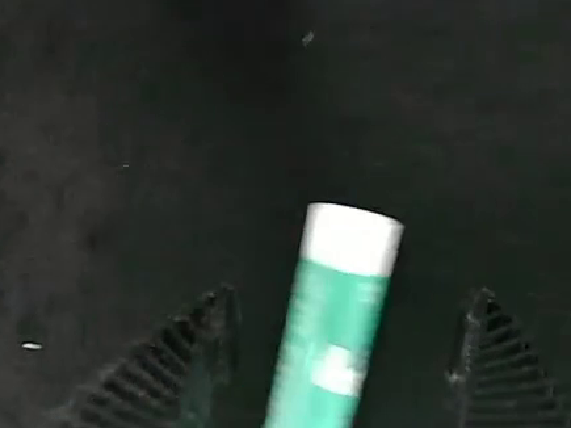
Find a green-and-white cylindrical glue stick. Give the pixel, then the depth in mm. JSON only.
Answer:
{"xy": [330, 368], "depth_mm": 144}

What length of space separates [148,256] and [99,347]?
0.031 metres

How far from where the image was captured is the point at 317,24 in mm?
151

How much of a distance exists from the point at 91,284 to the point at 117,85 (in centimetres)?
5.6

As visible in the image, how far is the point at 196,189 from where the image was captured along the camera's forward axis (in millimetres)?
160

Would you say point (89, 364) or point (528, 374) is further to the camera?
point (89, 364)

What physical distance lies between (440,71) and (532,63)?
0.021 m

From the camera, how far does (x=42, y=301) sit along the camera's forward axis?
0.172m

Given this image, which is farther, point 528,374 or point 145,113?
point 145,113

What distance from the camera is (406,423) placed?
6.25 inches

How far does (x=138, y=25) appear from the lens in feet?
0.519

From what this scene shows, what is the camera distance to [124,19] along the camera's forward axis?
6.24 inches

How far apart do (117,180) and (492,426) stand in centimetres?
11.5

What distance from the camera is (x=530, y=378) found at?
0.320 ft

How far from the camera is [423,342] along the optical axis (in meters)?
0.156

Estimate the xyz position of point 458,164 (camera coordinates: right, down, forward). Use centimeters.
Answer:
(4.3, -1.2, 14.9)

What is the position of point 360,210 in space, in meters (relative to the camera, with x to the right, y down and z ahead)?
(0.018, -0.001, 0.141)
